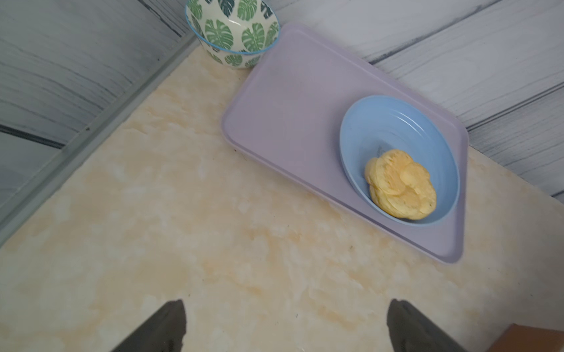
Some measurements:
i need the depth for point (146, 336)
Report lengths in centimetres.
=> 6.9 cm
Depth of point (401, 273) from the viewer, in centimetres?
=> 28.8 cm
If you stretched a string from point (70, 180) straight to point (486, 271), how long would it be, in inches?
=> 21.4 in
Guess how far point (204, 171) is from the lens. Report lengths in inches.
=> 10.6 in
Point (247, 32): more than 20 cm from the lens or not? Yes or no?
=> yes
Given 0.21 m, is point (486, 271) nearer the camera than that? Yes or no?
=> no
